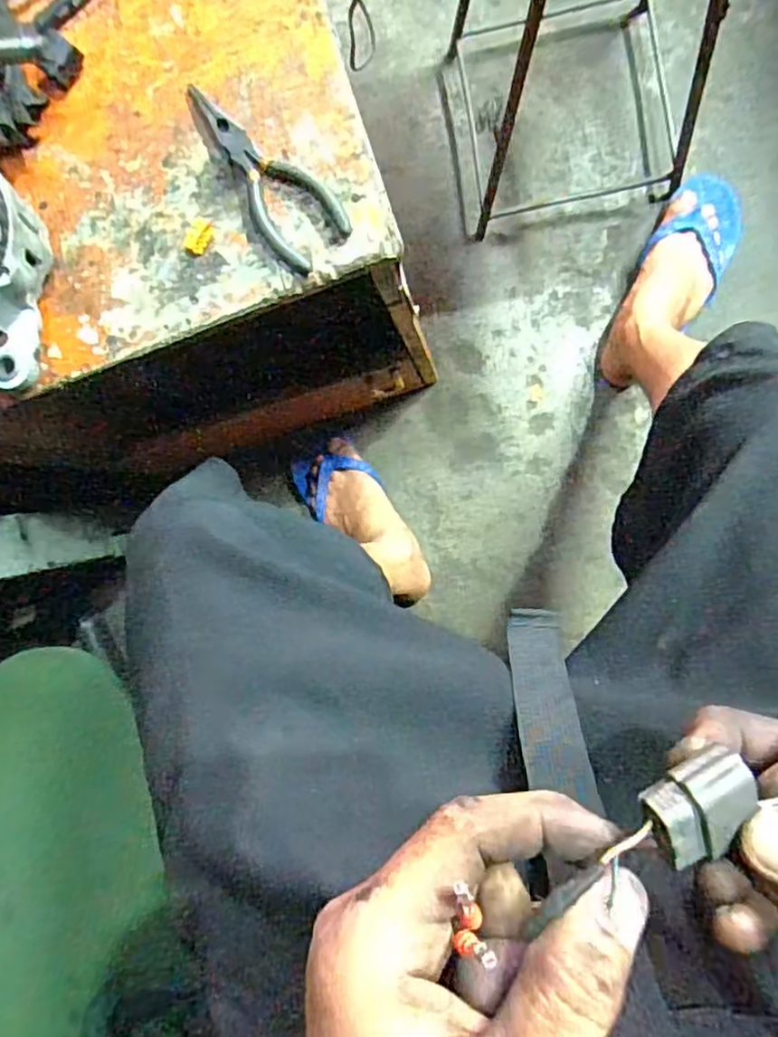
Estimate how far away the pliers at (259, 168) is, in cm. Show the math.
Edges: (189, 85), (308, 275)
Physical span across the view ~ 15.1 cm
Apparent span = sqrt((308 - 189)**2 + (275 - 85)**2) = 224 px
Focal length ~ 660 px
Depth = focal length * physical span / apparent span = 660 * 15.1 / 224 = 44.5 cm
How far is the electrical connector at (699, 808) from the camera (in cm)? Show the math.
Edges: (654, 833), (755, 780)
Physical span across the view ~ 3.1 cm
Apparent span = sqrt((755 - 654)**2 + (833 - 780)**2) = 114 px
Depth = focal length * physical span / apparent span = 660 * 3.1 / 114 = 17.9 cm
